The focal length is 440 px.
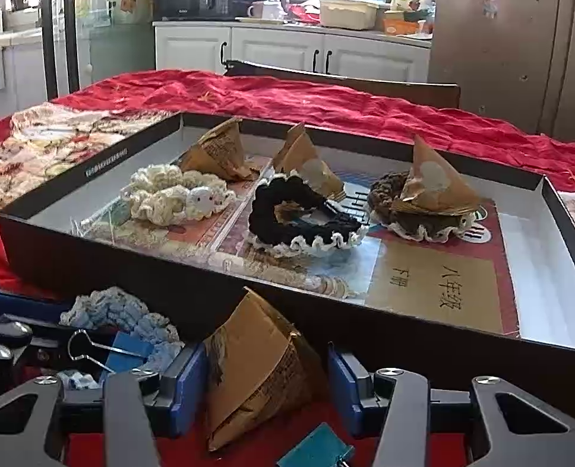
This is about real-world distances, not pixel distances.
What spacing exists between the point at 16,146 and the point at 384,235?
1.265 ft

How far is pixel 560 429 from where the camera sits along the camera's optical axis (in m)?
0.06

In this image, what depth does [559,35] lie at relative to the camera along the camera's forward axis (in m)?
1.08

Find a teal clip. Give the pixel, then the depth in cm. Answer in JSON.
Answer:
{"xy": [315, 449], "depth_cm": 14.3}

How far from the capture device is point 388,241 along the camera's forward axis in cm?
27.1

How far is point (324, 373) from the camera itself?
0.535 ft

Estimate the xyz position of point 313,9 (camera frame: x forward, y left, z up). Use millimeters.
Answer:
(1908, -133, 1062)

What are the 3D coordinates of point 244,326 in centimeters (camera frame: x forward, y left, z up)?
(15.1, 1.5, -3.2)

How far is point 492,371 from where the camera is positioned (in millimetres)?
151

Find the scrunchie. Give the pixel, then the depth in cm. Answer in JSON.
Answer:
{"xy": [116, 307], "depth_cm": 17.9}

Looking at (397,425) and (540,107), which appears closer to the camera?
(397,425)

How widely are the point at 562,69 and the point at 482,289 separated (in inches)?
50.75

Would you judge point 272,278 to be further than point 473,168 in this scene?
No

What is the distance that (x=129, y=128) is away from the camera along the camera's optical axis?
0.46 m

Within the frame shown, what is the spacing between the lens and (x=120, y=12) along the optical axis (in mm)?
1931

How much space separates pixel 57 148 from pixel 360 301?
0.36 meters

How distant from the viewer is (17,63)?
7.275ft

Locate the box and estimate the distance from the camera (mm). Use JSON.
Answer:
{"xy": [164, 280], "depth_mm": 180}

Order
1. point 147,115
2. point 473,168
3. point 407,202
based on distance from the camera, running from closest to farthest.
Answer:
point 407,202 → point 473,168 → point 147,115

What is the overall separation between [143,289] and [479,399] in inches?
5.89

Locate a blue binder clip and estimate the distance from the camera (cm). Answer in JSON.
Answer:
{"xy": [123, 352], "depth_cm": 16.6}

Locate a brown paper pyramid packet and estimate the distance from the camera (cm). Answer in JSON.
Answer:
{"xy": [259, 365], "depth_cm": 14.6}
